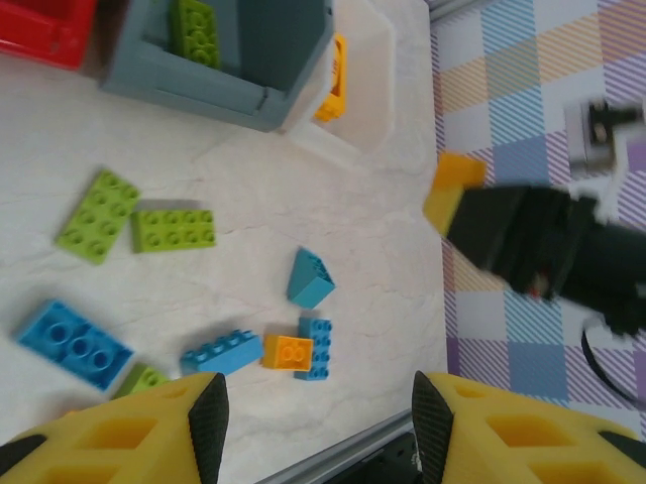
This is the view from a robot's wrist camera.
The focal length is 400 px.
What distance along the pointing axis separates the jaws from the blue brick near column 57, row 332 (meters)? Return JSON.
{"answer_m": 0.129}
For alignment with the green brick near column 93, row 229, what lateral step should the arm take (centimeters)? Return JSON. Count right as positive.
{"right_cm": -15.7}
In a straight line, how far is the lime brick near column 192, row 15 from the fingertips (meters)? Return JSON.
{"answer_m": 0.344}
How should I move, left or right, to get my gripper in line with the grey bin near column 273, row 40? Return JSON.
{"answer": "left"}
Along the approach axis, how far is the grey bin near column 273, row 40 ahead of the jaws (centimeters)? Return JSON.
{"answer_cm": 33.6}
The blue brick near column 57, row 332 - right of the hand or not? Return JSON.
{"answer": false}
